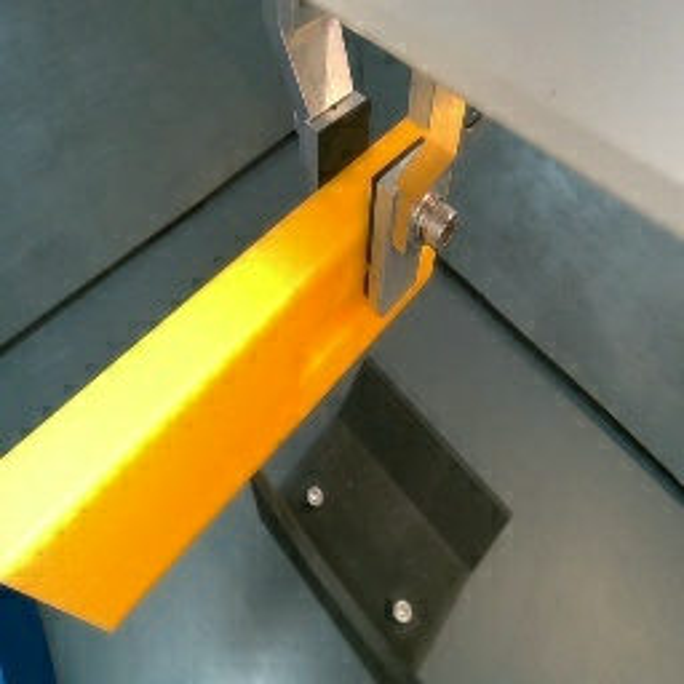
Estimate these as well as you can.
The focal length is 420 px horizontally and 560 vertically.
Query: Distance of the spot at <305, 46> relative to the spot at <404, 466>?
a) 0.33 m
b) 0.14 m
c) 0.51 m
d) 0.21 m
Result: d)
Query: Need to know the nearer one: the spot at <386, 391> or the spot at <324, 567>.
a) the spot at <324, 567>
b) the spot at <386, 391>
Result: a)
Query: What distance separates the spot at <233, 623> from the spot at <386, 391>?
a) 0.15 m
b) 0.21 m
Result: a)
